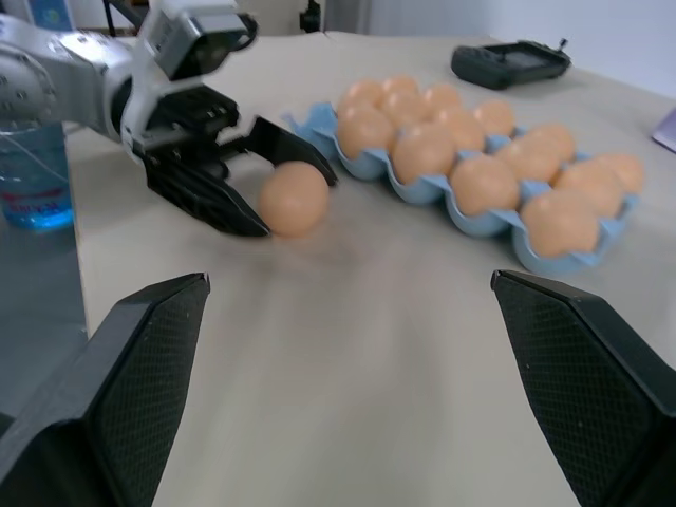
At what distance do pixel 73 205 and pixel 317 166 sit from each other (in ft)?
0.53

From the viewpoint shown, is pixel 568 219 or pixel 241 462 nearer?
pixel 241 462

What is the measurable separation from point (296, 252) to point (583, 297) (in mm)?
185

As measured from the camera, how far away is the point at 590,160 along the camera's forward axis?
0.27 metres

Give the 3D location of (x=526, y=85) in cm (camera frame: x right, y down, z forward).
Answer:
(28.4, -24.4, 59.9)

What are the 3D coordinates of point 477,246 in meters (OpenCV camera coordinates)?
(0.095, -0.004, 0.268)

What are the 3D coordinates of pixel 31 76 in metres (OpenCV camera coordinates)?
(-0.180, -0.106, 0.247)

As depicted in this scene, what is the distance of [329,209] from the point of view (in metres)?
0.29

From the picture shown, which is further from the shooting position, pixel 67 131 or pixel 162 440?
pixel 67 131

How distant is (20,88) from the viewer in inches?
9.70

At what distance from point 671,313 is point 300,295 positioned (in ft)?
0.67

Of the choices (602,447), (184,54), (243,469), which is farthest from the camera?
(184,54)

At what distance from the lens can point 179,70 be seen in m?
0.23

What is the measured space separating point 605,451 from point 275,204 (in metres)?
0.20

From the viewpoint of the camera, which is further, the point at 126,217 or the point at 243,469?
the point at 126,217

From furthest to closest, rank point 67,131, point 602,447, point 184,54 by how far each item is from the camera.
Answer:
point 67,131, point 184,54, point 602,447

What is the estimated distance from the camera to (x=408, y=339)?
0.20m

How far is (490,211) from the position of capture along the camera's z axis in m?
0.25

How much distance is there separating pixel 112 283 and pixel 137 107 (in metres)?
0.10

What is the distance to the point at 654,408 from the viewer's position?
0.181 feet

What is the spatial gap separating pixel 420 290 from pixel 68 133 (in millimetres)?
323

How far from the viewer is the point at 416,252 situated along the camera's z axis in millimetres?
257

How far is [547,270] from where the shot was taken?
240 mm
